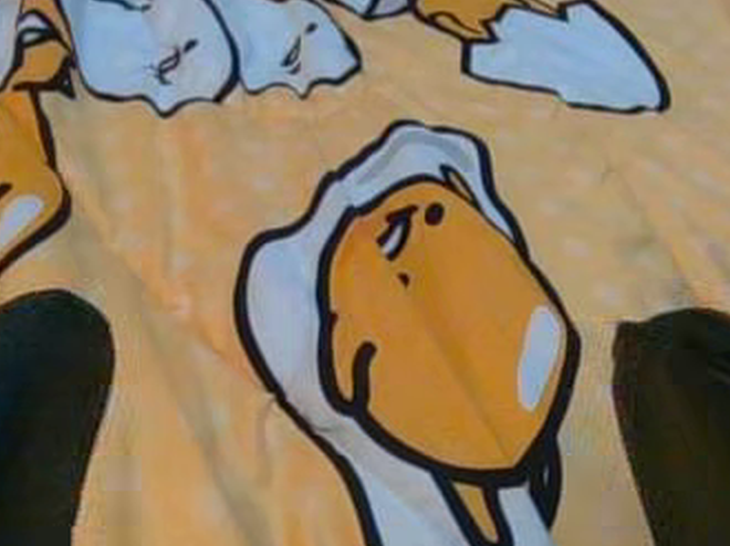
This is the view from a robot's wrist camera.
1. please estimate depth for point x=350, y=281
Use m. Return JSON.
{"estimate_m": 0.336}
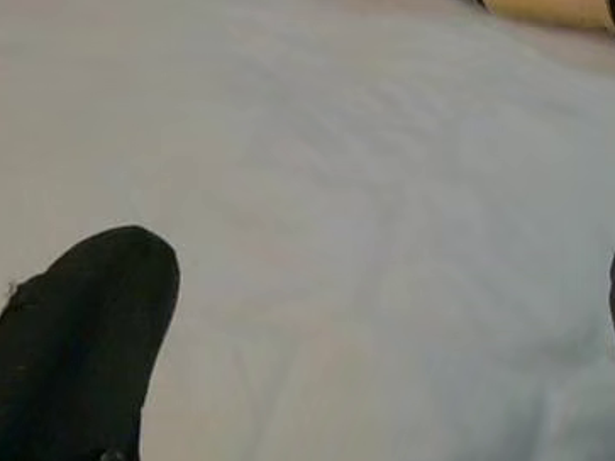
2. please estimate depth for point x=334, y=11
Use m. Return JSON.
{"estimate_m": 0.520}
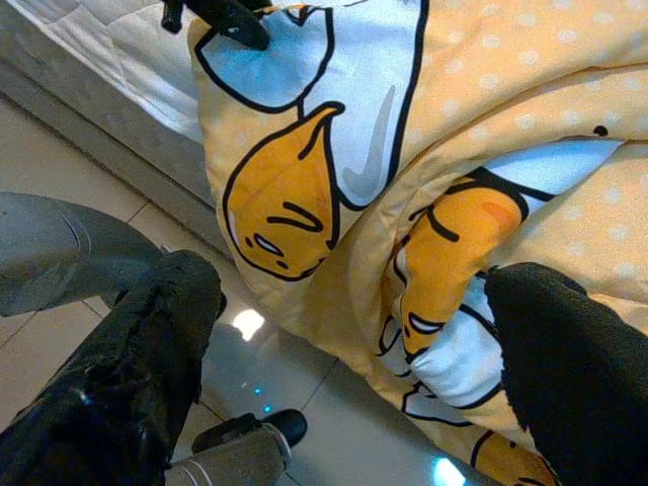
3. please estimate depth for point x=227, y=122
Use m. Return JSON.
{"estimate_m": 0.337}
